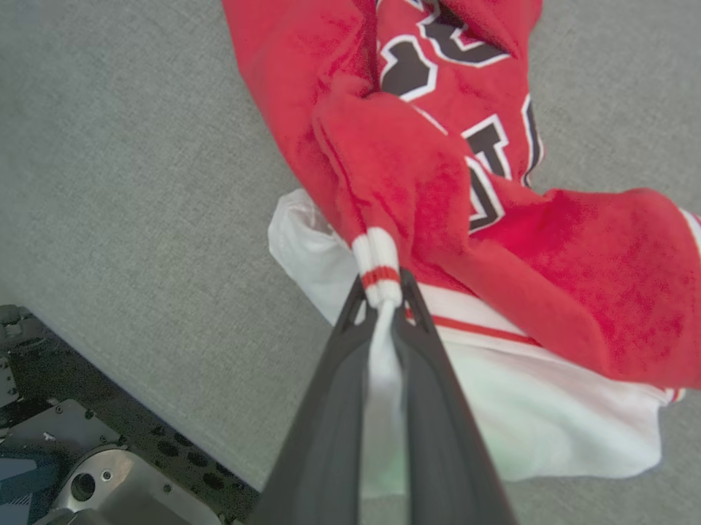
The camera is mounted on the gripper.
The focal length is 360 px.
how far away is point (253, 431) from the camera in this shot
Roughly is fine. Roughly 0.17m.
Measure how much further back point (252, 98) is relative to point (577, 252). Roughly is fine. 0.05m, approximately.
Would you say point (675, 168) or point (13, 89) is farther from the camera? Point (13, 89).
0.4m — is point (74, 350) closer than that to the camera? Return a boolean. true
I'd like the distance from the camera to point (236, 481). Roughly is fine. It's 0.18m away.
